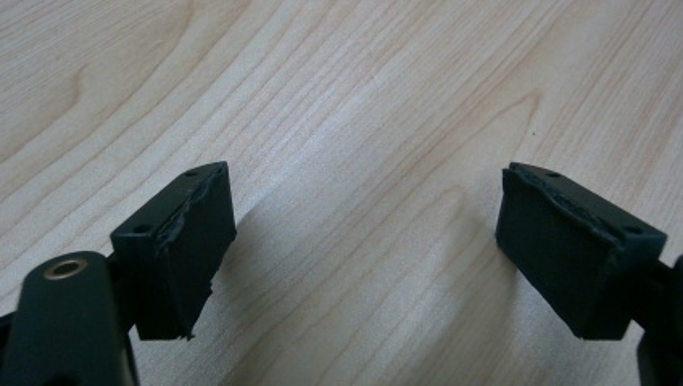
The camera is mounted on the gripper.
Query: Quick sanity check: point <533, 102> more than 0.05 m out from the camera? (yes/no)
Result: yes
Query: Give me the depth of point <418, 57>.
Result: 0.131 m
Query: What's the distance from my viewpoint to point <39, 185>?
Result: 0.108 m
